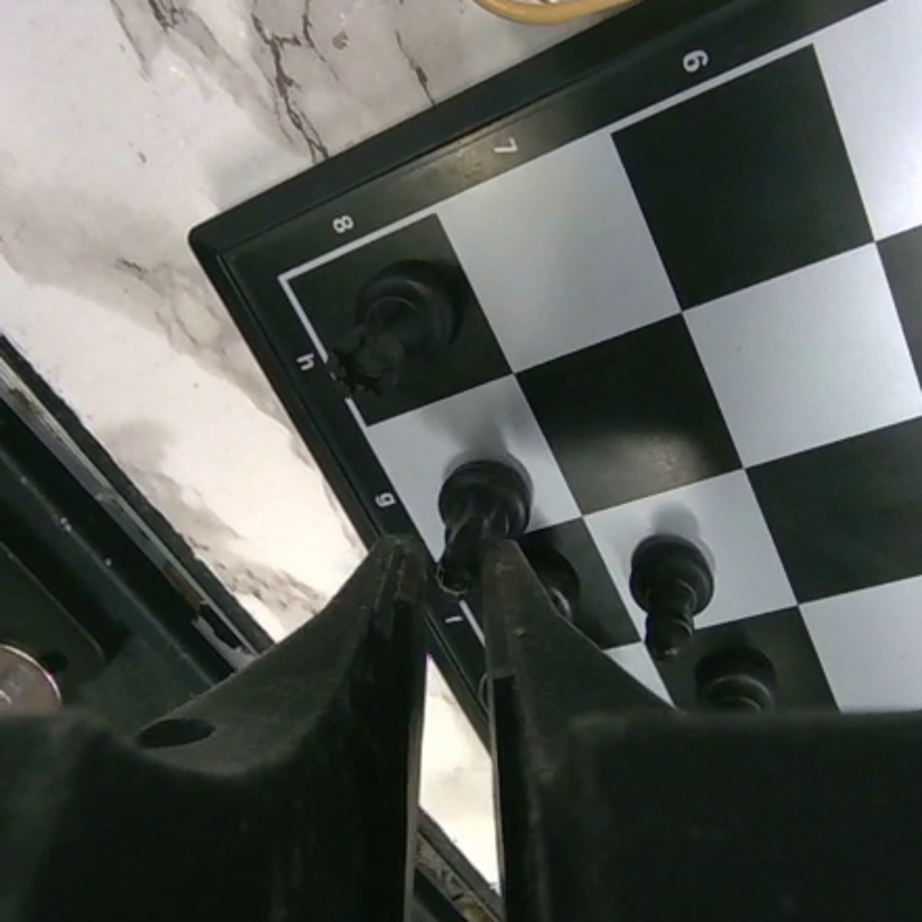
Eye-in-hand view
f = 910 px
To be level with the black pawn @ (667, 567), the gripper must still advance 1 centimetre.
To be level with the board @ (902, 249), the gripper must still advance 3 centimetres.
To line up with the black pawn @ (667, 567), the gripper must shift right.
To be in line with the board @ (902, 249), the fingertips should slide 7 centimetres right.
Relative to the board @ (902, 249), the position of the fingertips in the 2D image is lower.
